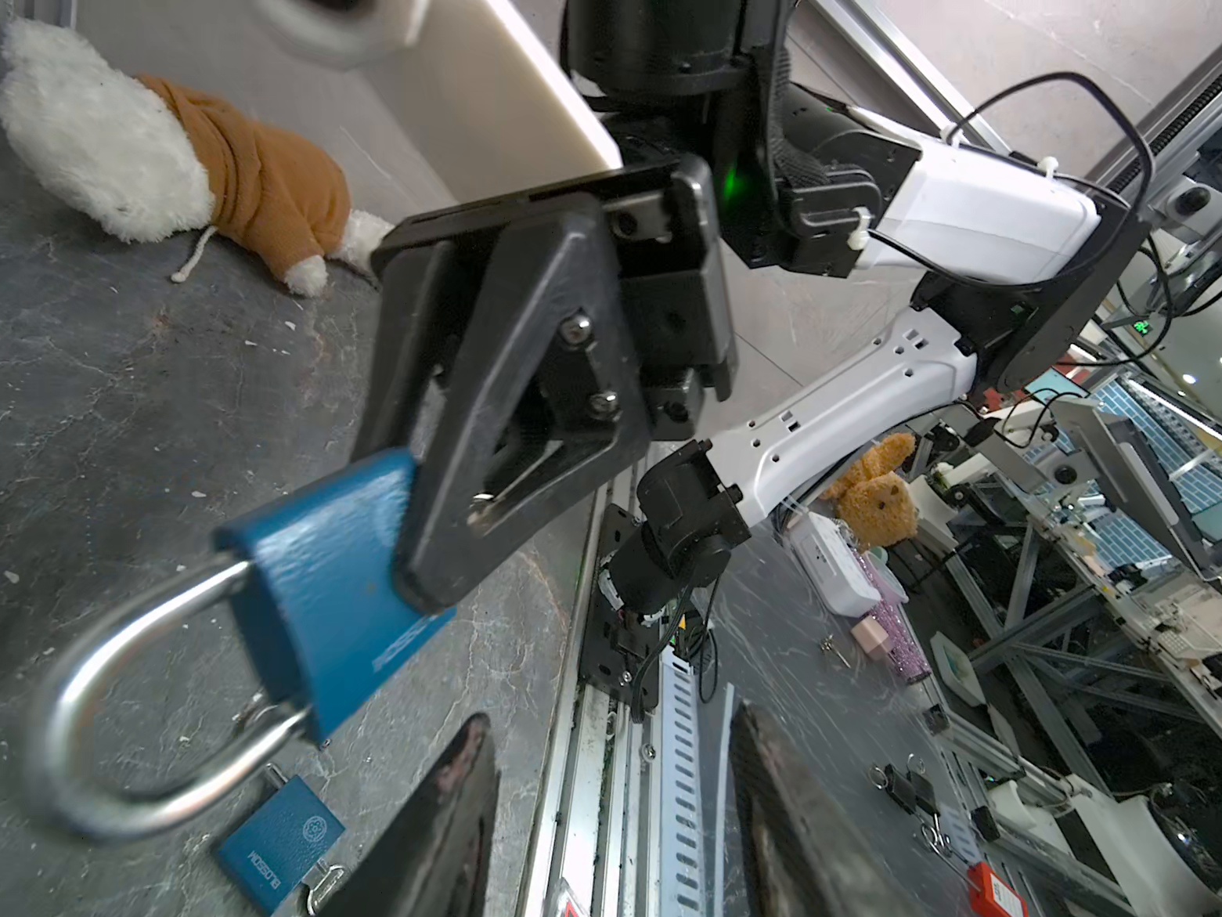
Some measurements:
Operator: Do you know how wide the padlock at x=304, y=565 is, in cm?
Robot: 3.0 cm
Operator: Compute the depth of the padlock at x=304, y=565 in camera coordinates. [cm]
Robot: 8.2 cm
